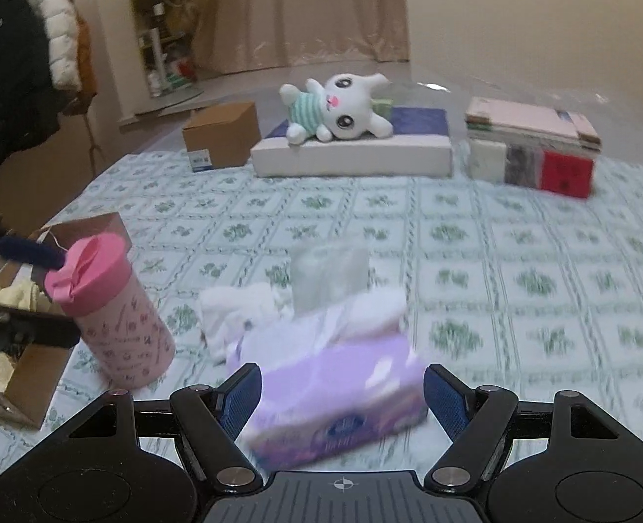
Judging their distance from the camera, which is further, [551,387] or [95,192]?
[95,192]

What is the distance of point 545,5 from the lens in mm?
952

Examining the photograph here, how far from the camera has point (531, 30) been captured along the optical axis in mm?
1039

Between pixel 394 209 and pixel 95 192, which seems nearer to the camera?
pixel 394 209

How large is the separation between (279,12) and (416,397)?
2.295 m

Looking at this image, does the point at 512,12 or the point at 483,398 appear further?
the point at 512,12

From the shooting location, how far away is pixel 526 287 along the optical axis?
0.369 meters

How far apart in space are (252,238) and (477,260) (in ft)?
1.000

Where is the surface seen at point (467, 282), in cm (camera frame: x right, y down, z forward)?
(16.2, 2.2, 38.9)

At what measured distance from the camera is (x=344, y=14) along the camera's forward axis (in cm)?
181.1

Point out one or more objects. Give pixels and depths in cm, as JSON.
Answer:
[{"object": "purple tissue pack", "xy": [338, 399], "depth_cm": 22.9}, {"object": "open cardboard box", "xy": [43, 375], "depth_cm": 31.9}, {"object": "flat white box", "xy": [353, 153], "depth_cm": 61.3}, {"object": "white plush rabbit", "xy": [338, 106], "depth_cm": 58.9}, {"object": "pink lidded cup", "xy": [107, 311], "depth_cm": 28.6}, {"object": "closed brown box", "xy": [220, 134], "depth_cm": 71.2}]

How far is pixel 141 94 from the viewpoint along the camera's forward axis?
1780 millimetres

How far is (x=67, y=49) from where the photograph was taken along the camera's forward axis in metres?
0.894

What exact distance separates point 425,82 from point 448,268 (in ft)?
3.816

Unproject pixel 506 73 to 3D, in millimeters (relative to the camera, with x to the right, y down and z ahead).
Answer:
(710, -752, 1176)

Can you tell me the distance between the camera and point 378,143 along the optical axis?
0.596 m

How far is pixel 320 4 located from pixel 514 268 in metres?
2.083

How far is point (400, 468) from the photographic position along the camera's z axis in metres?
0.239
